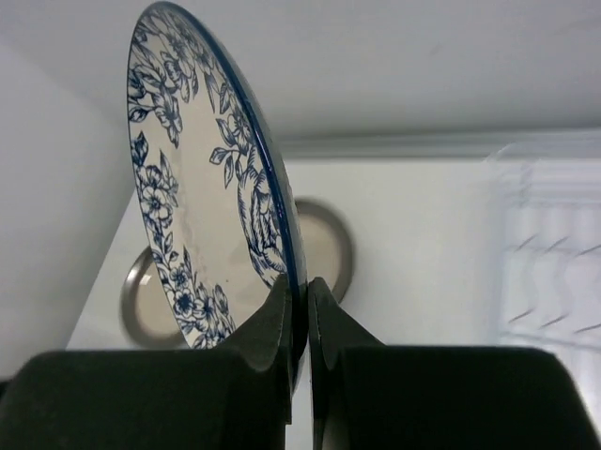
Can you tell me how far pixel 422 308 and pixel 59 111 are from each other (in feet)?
2.679

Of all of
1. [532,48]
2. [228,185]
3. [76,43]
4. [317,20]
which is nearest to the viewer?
[228,185]

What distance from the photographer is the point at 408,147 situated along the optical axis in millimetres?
591

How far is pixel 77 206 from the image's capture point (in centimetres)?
82.2

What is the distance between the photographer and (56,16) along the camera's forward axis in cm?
60.0

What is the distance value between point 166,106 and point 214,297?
0.117m

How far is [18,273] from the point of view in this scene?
73.7 centimetres

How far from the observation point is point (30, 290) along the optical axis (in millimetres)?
757

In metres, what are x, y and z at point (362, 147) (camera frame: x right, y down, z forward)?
(0.095, -0.140, 0.630)

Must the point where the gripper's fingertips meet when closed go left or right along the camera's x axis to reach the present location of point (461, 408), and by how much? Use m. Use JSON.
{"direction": "right", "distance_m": 0.016}

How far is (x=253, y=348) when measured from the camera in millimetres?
78

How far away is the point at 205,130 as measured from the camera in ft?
0.622

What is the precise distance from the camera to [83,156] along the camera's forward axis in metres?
0.823

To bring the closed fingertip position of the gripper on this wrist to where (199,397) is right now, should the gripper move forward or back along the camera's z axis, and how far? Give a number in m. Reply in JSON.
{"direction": "back", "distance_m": 0.114}

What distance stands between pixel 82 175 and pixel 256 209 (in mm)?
829

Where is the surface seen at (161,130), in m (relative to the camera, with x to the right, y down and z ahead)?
(-0.090, -0.061, 0.227)

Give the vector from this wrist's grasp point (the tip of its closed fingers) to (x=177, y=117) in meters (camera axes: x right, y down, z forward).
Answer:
(-0.070, -0.085, 0.058)

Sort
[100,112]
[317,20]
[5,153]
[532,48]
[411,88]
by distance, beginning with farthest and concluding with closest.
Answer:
[100,112] > [5,153] > [411,88] > [317,20] > [532,48]

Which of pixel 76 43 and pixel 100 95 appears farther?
pixel 100 95

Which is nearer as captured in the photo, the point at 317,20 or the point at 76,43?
the point at 317,20

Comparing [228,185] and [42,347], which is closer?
[228,185]

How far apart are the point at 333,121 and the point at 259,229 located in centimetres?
52.3

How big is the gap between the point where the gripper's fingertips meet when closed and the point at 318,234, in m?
0.436

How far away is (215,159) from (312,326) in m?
0.120

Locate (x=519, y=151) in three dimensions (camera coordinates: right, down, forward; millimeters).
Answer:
(295, -109, 509)

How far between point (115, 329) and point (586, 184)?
80.0 centimetres

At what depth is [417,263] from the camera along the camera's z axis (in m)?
0.507
